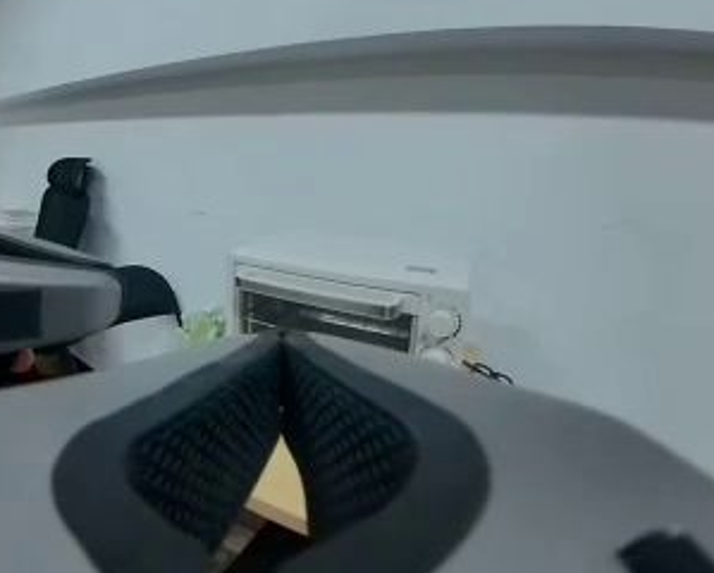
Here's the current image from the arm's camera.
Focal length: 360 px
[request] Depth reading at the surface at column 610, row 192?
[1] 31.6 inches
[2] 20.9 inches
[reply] 1
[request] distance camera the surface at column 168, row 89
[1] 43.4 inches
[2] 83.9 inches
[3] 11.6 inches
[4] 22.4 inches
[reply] 1
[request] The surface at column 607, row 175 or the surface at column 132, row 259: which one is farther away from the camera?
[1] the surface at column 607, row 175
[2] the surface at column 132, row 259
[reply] 2
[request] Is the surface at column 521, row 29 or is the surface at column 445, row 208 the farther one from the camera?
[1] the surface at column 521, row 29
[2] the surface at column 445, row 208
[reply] 2
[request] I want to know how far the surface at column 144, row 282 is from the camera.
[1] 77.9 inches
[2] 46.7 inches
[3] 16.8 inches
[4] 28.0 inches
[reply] 2
